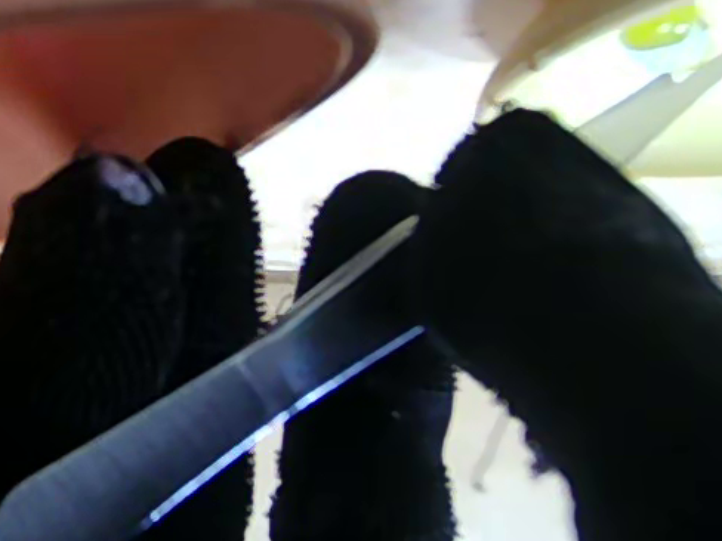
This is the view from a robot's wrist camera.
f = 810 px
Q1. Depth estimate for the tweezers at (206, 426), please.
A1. 3.2 in.

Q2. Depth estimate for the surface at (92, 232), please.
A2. 3.0 in.

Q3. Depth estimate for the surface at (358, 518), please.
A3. 4.5 in.

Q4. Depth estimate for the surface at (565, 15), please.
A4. 4.3 in.

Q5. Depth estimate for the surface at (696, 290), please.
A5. 2.8 in.

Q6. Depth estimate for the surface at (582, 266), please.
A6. 2.8 in.

